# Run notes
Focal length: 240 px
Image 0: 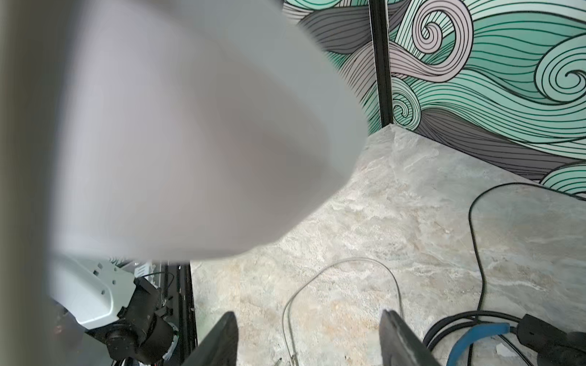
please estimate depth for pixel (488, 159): Around 56.5 centimetres.
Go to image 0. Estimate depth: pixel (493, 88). Around 49.4 centimetres.
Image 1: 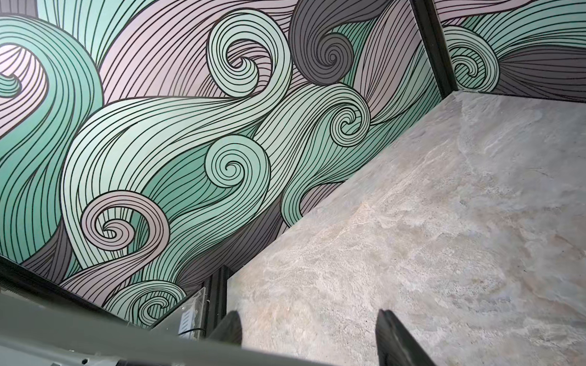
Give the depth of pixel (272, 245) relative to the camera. Around 60.3 centimetres.
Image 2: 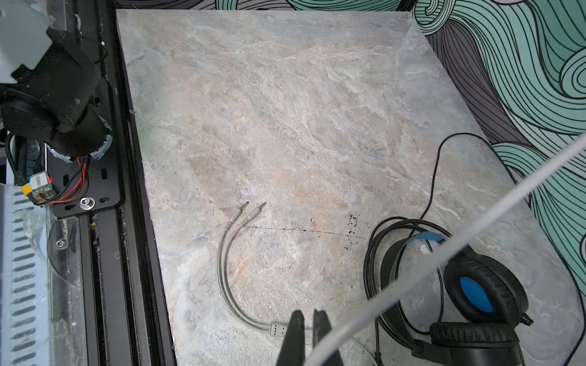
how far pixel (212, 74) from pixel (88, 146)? Around 22.6 centimetres.
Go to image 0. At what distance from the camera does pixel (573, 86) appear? Around 37.9 centimetres.
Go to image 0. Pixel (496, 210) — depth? Around 45.1 centimetres.
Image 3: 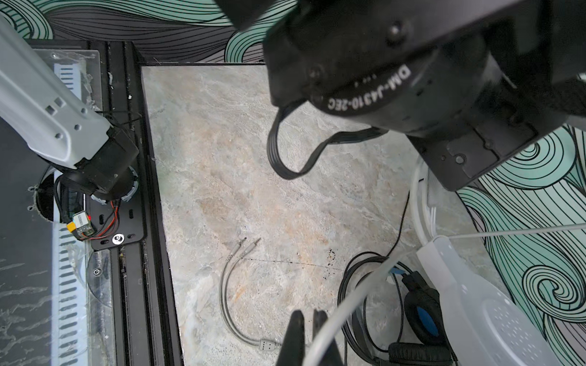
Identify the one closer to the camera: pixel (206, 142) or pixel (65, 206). Pixel (65, 206).
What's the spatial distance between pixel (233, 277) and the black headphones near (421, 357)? Around 33.2 centimetres.
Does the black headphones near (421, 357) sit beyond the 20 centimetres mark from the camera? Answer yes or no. Yes.
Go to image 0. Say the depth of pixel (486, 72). Around 49.5 centimetres.
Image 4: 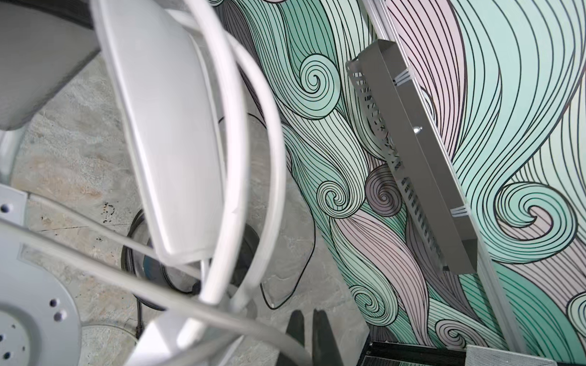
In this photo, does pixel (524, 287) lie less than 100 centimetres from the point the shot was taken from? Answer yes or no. Yes.
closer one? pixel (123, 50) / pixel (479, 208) Pixel (123, 50).
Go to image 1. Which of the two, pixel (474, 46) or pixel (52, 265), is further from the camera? Pixel (52, 265).
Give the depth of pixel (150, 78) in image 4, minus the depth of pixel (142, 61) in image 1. -39.0 centimetres.
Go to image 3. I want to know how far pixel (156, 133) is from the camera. Around 50.1 centimetres.
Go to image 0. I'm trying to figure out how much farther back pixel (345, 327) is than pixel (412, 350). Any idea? Around 31.8 centimetres.
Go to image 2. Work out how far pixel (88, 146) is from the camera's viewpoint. Around 31.9 centimetres.
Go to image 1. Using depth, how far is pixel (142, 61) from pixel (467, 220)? Around 61.4 centimetres.
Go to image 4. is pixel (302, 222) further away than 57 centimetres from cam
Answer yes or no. Yes.
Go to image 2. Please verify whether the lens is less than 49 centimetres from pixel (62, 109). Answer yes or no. Yes.
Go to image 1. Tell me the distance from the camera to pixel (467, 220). Around 34.3 centimetres.
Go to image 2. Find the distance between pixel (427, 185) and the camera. Around 47.2 centimetres.
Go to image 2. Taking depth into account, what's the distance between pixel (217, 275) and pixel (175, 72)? Around 33.2 centimetres.
